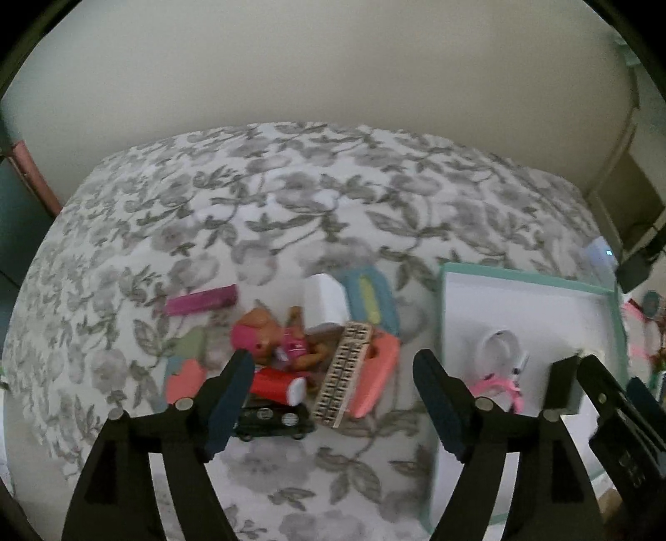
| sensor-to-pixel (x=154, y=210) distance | 311 mm |
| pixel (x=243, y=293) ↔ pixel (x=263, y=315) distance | 61 mm |
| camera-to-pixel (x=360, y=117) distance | 398 mm |
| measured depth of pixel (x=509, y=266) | 244 mm |
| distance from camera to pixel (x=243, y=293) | 239 mm |
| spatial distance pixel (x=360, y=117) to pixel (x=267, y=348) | 429 mm |
